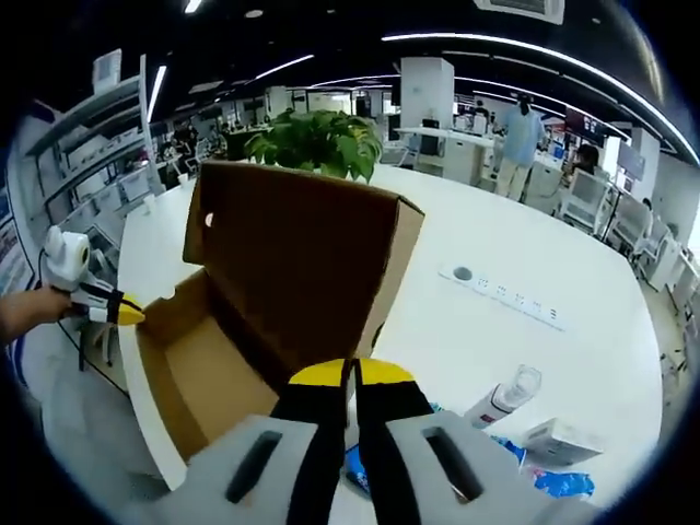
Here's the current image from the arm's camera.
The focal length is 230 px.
Does the spot at pixel 190,352 lie farther from the camera than the spot at pixel 387,260?
[A] Yes
[B] No

[A]

Does the spot at pixel 252,114 lie farther from the camera than the spot at pixel 226,397?
[A] No
[B] Yes

[B]

Does the spot at pixel 435,159 lie farther from the camera than the spot at pixel 189,347?
[A] Yes
[B] No

[A]

Please determine how far apart the spot at pixel 277,398 and the spot at pixel 226,397 are.
[A] 7.1 cm
[B] 14.3 cm

[A]

depth from camera for the spot at pixel 277,398
[A] 10.7 cm
[B] 4.9 cm
[C] 23.5 cm

[C]

Next, the distance between the spot at pixel 435,159 and the spot at pixel 387,260.
[A] 455.5 cm
[B] 151.7 cm
[C] 789.2 cm
[D] 262.9 cm

[A]

